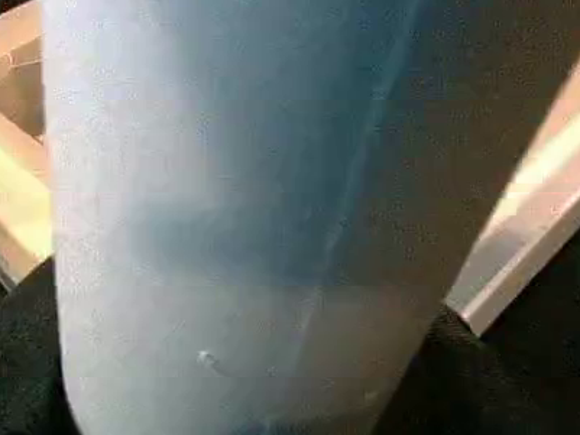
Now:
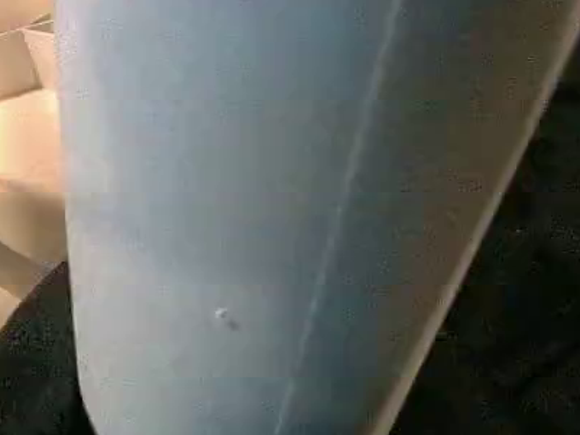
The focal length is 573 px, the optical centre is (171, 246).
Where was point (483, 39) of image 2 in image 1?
on the gripper
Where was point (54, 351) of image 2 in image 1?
on the gripper
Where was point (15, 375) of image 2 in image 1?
on the gripper
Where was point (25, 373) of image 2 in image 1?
on the gripper
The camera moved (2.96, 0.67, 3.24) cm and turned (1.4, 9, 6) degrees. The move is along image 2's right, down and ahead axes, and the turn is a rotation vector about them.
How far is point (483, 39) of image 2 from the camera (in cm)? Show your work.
Match in image 1: it moves with the camera, so can't triangulate
Estimated depth ~ 3.9 cm
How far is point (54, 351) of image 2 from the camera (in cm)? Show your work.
Match in image 1: it moves with the camera, so can't triangulate
Estimated depth ~ 7.4 cm
